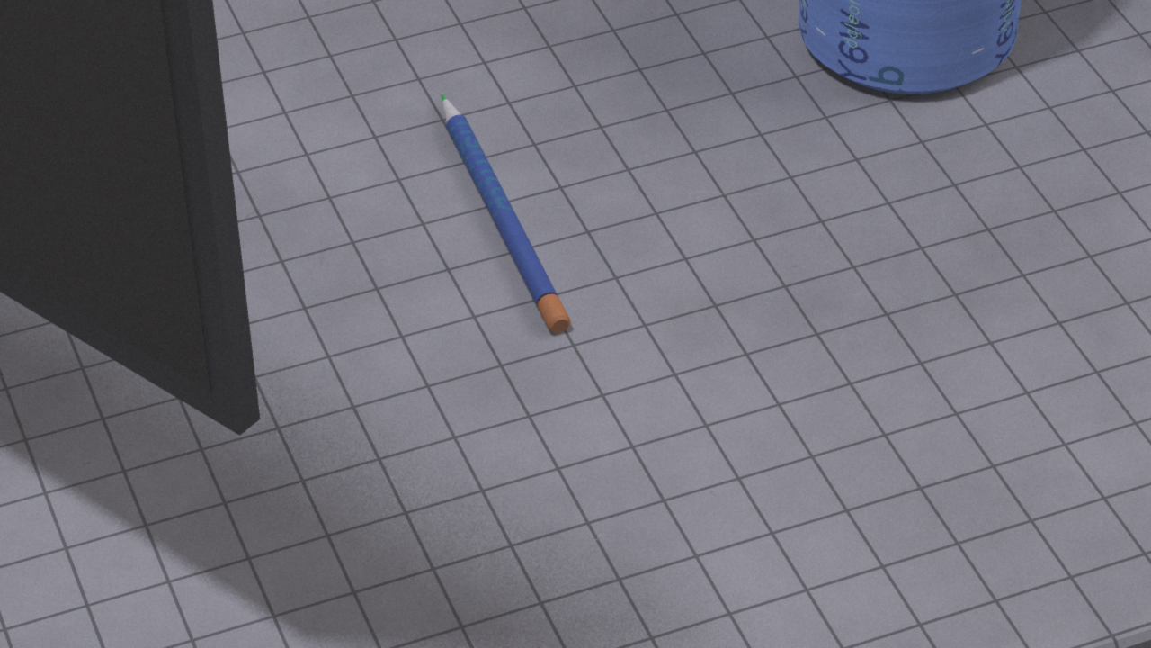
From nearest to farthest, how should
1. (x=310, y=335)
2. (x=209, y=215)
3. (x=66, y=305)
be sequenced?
(x=209, y=215) → (x=66, y=305) → (x=310, y=335)

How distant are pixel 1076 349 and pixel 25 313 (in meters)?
0.33

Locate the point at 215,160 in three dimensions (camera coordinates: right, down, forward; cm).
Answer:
(-8.9, -4.0, 75.0)

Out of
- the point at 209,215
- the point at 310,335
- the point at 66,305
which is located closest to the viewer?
the point at 209,215

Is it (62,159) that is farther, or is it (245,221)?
(245,221)

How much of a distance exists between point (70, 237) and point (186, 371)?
0.155 ft

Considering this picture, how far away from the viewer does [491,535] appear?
35.15 inches

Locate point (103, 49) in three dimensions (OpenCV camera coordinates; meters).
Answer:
(-0.116, -0.068, 0.749)

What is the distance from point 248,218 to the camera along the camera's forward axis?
3.278 feet

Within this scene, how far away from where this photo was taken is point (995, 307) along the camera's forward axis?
0.96 m

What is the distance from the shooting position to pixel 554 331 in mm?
954

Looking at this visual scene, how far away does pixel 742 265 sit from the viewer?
0.98m

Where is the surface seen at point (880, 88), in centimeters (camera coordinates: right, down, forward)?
(10.4, -8.0, 103.8)

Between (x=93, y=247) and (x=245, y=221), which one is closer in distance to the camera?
(x=93, y=247)

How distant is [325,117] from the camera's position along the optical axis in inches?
40.84

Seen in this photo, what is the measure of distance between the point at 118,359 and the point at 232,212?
8.6cm

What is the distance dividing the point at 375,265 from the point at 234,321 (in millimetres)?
197

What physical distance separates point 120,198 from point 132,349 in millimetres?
57

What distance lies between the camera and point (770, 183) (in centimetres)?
100.9

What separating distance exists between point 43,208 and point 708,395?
0.23 meters

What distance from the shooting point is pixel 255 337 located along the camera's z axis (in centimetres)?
95.7

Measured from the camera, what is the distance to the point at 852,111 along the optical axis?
1.04m

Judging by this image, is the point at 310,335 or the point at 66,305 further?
the point at 310,335
